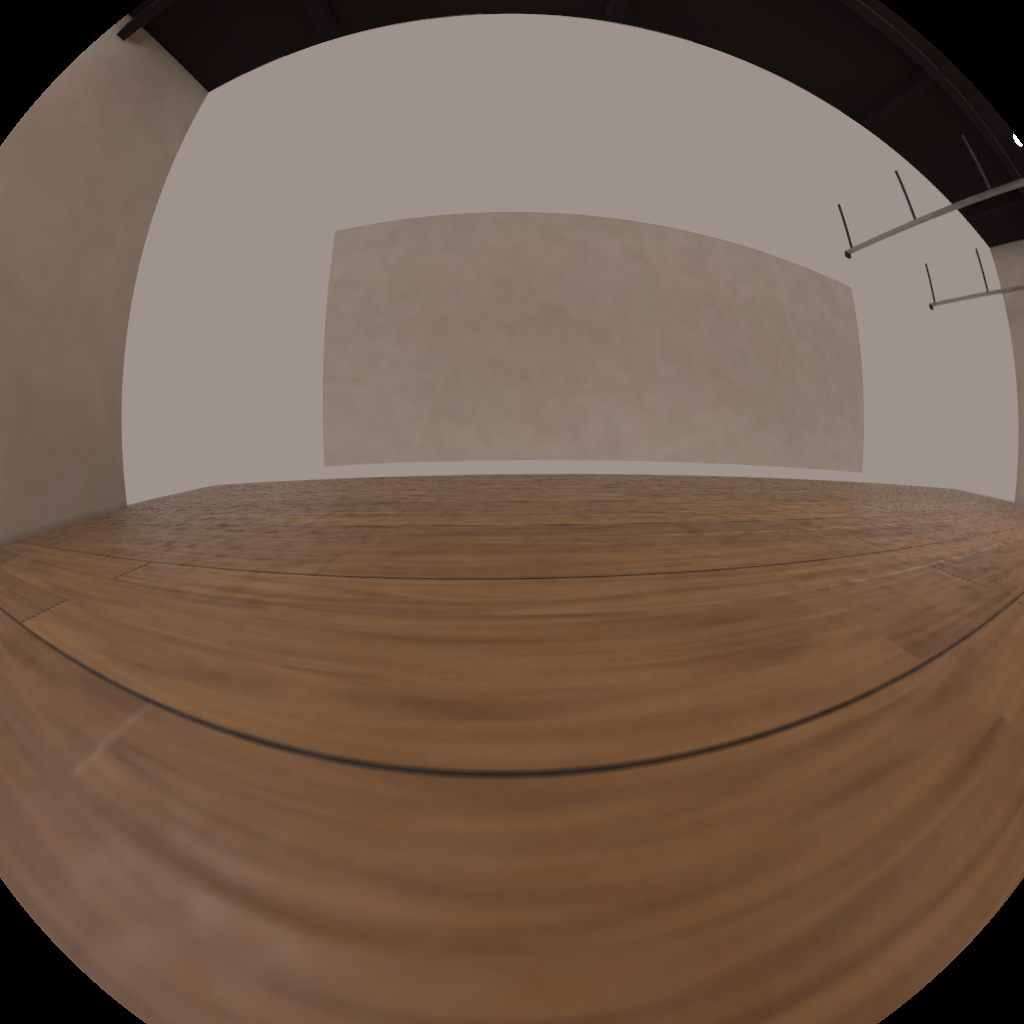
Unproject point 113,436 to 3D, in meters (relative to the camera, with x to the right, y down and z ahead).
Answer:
(-2.357, -0.446, 1.316)

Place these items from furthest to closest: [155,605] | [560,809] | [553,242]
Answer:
[553,242] > [155,605] > [560,809]

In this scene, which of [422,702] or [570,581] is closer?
[422,702]

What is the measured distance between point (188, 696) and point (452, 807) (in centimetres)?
30.0

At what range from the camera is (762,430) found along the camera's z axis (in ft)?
14.94

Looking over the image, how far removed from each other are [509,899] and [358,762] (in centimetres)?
15.7

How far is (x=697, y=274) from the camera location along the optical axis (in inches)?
162.95

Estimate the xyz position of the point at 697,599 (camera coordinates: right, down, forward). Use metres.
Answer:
(0.286, 0.135, 0.526)

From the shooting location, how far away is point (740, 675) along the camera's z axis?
325 millimetres

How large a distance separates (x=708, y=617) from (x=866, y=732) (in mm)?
282

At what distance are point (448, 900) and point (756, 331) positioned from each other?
6.18 meters

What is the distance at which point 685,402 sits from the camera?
14.728ft

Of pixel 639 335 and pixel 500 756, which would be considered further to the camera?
pixel 639 335

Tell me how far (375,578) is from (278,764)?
1.437 feet

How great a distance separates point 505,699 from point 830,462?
6845mm

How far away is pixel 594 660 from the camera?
387mm

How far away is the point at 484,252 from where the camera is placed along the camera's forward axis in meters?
4.10

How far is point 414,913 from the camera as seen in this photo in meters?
0.12

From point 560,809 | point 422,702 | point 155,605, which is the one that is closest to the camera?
point 560,809

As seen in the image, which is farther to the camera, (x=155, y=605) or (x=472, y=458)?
(x=472, y=458)

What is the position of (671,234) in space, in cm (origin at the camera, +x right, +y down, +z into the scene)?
(225.3, -391.9, 402.2)

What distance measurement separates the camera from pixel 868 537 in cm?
79.2

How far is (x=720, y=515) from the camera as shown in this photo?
115.9cm
